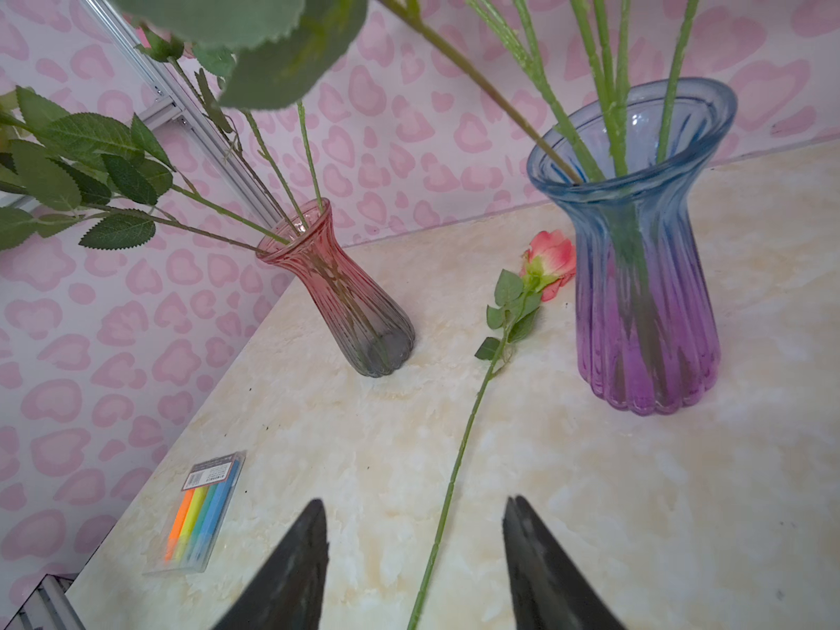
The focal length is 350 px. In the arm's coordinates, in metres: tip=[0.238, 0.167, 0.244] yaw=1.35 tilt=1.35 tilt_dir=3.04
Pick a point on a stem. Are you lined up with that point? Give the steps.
Stem: at (673, 84)
Spot straight below the gripper: below the image
Gap right in the image: about 0.160 m
Gap up in the image: about 0.191 m
Image right, in the arm's axes = (cos(yaw), sin(yaw)) = (cos(1.35), sin(1.35)) = (0.219, 0.976)
Image up, in the arm's axes = (-sin(yaw), cos(yaw)) = (-0.976, 0.219)
Move = gap right * image right + gap up * image up = 0.160 * (0.219, 0.976) + 0.191 * (-0.976, 0.219) = (-0.151, 0.198) m
New position = tip + move = (0.238, 0.167) + (-0.151, 0.198) = (0.087, 0.365) m
Distance to move = sqrt((-0.151)^2 + 0.198^2) = 0.249 m
Lined up (within 0.02 m)? 0.249 >= 0.02, so no
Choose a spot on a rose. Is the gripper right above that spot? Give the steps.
Rose: at (547, 261)
Spot straight below the gripper: below the image
Gap right in the image: about 0.083 m
Gap up in the image: about 0.322 m
Image right, in the arm's axes = (cos(yaw), sin(yaw)) = (cos(1.35), sin(1.35)) = (0.219, 0.976)
Image up, in the arm's axes = (-sin(yaw), cos(yaw)) = (-0.976, 0.219)
Move = gap right * image right + gap up * image up = 0.083 * (0.219, 0.976) + 0.322 * (-0.976, 0.219) = (-0.296, 0.152) m
New position = tip + move = (0.238, 0.167) + (-0.296, 0.152) = (-0.058, 0.319) m
Distance to move = sqrt((-0.296)^2 + 0.152^2) = 0.333 m
Lined up (within 0.02 m)? 0.333 >= 0.02, so no
